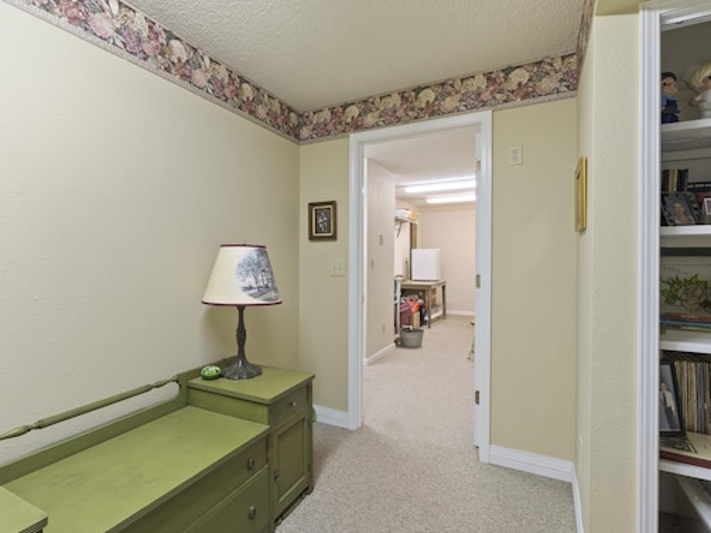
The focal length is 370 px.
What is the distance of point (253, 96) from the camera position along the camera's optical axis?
2.26 meters

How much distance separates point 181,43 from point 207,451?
6.25ft

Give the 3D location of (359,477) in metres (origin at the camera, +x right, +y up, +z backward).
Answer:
(0.01, -1.19, -2.12)

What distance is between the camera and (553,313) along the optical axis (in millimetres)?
2167

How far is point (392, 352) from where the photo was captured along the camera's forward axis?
4.79 m

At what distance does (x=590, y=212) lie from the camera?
137 centimetres

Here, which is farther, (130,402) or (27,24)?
(130,402)

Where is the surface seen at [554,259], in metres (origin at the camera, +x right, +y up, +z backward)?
(1.10, 0.04, -2.16)

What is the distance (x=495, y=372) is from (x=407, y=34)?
1940mm

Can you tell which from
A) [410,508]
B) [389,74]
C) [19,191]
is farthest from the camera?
[389,74]

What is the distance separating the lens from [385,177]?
4519 millimetres

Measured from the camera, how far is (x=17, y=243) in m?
1.18

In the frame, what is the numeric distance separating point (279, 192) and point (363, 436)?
5.90ft

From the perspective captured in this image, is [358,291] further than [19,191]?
Yes

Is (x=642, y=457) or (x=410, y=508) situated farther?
(x=410, y=508)

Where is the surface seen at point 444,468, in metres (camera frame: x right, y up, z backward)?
(0.51, -1.19, -2.25)

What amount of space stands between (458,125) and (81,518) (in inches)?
99.4

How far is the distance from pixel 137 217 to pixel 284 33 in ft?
3.74

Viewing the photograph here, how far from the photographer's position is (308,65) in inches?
82.1

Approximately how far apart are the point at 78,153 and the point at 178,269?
2.16 feet

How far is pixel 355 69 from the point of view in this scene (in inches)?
84.8

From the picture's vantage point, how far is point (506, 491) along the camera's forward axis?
2.07 m

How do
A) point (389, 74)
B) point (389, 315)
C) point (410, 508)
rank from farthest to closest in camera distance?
point (389, 315) > point (389, 74) > point (410, 508)
